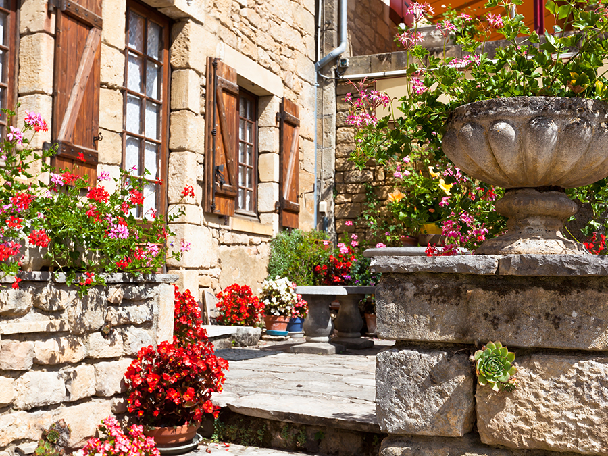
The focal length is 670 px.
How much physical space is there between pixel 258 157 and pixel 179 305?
4.31 meters

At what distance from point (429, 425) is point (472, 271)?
54 centimetres

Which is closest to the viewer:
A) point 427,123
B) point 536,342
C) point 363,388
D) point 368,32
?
point 536,342

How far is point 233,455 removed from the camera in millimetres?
3193

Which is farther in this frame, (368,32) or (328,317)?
(368,32)

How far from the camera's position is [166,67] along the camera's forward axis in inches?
247

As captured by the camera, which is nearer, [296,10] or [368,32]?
[296,10]

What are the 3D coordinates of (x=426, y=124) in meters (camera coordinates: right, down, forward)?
(0.50, -0.42, 2.72)

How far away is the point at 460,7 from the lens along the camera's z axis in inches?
433

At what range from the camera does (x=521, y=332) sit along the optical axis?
220 cm

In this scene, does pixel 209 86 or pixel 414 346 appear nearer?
pixel 414 346

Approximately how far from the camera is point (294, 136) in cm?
818

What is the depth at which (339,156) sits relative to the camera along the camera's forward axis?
900 cm

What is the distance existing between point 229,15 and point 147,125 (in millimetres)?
1640

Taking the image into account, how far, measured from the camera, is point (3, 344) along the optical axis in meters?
2.57

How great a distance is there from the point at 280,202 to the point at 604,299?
592 centimetres

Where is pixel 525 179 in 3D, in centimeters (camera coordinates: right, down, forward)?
(80, -18, 243)

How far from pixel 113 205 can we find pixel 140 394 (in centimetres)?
87

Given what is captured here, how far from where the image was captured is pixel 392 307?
2.38 meters

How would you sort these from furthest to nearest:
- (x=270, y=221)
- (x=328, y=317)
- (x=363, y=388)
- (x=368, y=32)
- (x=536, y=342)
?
(x=368, y=32), (x=270, y=221), (x=328, y=317), (x=363, y=388), (x=536, y=342)

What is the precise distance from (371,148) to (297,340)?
3.92m

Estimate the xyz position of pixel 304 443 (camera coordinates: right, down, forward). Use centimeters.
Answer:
(0, 105, 327)

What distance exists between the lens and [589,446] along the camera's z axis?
2.12 m
